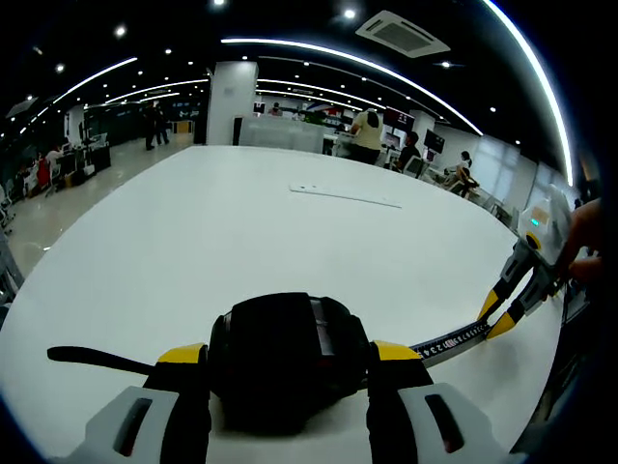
Between the spot at pixel (x=366, y=147) and the black tape measure case @ (x=288, y=355), the greater distance from the camera belongs to the spot at pixel (x=366, y=147).
The Euclidean distance from the spot at pixel (x=428, y=92) to the black tape measure case @ (x=288, y=355) measures 5.93 meters.
The z-distance from the camera to the spot at pixel (x=292, y=280) is 0.22 meters.
Seen from the camera, the spot at pixel (x=329, y=94) lies at a depth of 5.28 meters.
For the spot at pixel (x=393, y=150) versus the spot at pixel (x=293, y=199), the deeper object is the spot at pixel (x=393, y=150).
Weighing the spot at pixel (x=428, y=92) against the spot at pixel (x=158, y=258) for camera distance, the nearer is the spot at pixel (x=158, y=258).
